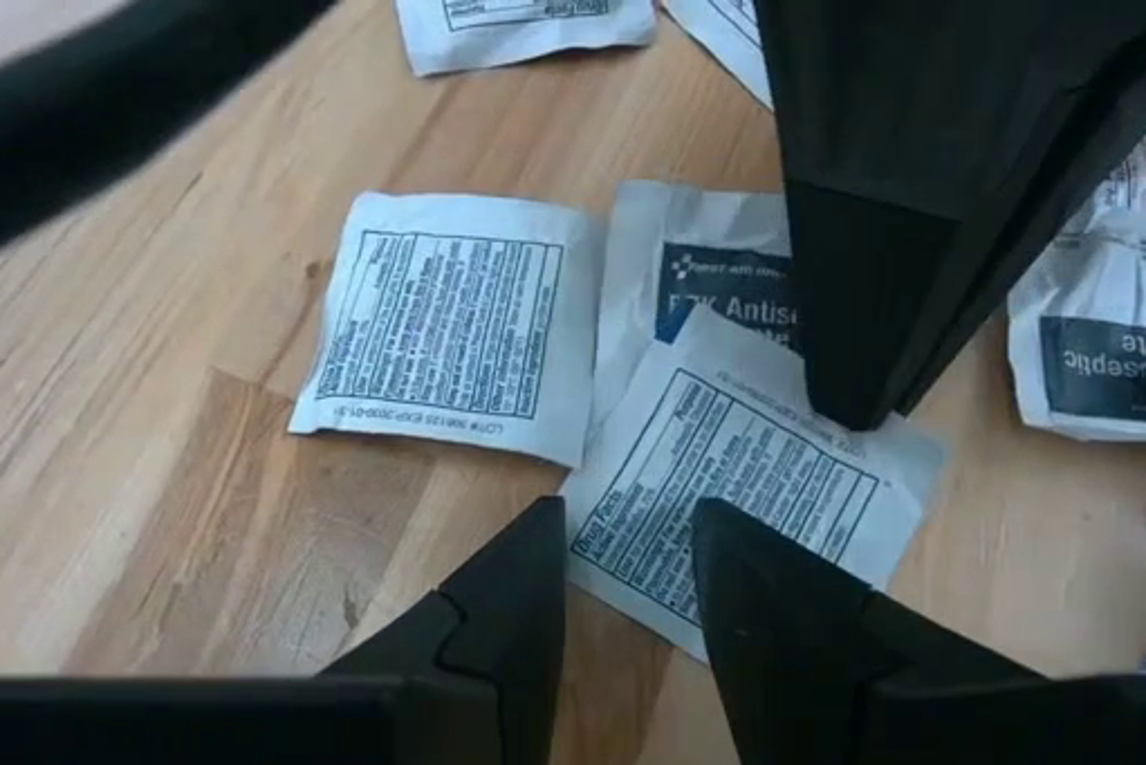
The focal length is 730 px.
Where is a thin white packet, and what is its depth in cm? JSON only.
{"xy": [465, 34], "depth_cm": 13.8}
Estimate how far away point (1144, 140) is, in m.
0.13
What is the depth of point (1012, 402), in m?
0.12
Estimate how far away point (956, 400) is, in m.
0.12
